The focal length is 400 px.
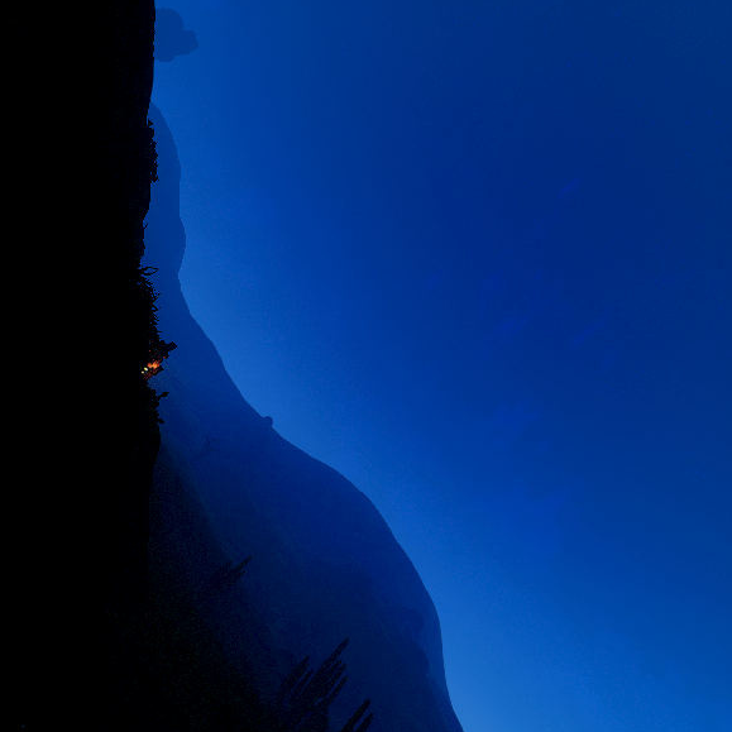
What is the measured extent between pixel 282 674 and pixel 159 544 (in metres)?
22.4

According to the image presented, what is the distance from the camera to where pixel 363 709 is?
55.8ft

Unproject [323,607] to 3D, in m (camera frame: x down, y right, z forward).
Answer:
(35.73, -6.35, 59.17)

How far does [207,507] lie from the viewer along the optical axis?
60534mm

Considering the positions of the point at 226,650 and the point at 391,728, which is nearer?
the point at 226,650

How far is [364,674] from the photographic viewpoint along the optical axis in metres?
52.3

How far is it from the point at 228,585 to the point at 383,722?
33818 mm

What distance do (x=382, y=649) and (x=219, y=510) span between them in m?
31.9

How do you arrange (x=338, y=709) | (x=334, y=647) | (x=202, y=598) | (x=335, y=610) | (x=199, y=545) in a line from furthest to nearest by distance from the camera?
(x=335, y=610) → (x=334, y=647) → (x=338, y=709) → (x=199, y=545) → (x=202, y=598)

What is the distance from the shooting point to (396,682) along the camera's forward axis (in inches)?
2180

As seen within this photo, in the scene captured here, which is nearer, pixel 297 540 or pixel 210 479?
pixel 210 479

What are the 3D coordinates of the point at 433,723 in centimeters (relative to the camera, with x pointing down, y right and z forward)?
(4923, 920, 5505)

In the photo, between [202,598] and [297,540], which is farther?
[297,540]

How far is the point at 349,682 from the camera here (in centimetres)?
4983

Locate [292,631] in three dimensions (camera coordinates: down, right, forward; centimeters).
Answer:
(3397, -936, 5110)

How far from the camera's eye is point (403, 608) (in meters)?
77.5

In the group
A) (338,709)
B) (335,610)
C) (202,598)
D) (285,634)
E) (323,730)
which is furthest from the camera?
(335,610)

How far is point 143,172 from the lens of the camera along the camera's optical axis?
12.9 m

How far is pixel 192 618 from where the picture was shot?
19163 mm

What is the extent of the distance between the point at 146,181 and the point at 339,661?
27.5 meters

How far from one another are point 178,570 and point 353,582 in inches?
2072

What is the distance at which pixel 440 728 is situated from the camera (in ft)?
183

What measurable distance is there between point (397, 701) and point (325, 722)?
133 feet
